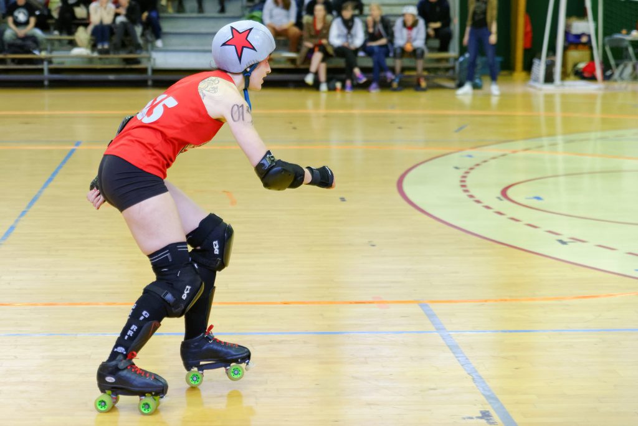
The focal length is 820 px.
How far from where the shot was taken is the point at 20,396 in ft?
10.1

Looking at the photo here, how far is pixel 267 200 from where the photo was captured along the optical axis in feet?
21.6

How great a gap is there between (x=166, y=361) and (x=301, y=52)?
11.3 meters

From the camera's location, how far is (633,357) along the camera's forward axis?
3.47 m

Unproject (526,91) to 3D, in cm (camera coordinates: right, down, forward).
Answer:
(362, -213, 1441)

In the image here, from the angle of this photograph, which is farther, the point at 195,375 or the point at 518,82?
the point at 518,82

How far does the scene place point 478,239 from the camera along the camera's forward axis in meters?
5.45

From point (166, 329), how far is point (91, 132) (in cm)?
648

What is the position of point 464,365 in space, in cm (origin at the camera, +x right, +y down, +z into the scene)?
(60, 63, 340)

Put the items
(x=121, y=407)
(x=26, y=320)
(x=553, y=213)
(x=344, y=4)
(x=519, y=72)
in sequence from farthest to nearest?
(x=519, y=72)
(x=344, y=4)
(x=553, y=213)
(x=26, y=320)
(x=121, y=407)

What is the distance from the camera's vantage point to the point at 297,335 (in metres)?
3.75

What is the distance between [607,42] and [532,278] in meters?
12.1

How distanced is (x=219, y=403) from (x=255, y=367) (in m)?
0.34

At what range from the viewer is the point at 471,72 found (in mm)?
13977

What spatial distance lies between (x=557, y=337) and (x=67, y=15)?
1337 cm

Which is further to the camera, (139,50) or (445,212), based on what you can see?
(139,50)

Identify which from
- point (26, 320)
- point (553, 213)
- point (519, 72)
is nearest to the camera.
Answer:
point (26, 320)

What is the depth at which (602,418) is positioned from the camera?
2912 millimetres

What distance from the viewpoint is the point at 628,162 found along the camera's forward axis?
8.12 m

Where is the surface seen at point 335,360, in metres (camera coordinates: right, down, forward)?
(0.07, 0.62, 3.46)

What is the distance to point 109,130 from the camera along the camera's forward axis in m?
9.98

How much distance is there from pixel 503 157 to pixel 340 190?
89.5 inches
